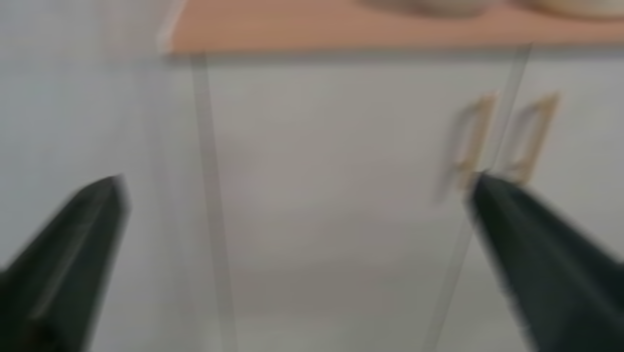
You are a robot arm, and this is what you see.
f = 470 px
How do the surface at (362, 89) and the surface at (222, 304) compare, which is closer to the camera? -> the surface at (362, 89)
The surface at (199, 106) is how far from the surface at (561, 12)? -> about 0.444m
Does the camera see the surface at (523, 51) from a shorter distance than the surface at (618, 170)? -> yes
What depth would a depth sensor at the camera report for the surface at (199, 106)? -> about 0.545m
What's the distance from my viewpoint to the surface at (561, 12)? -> about 0.603m
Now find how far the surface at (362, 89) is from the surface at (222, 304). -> about 0.432m
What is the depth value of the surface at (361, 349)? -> about 0.890m
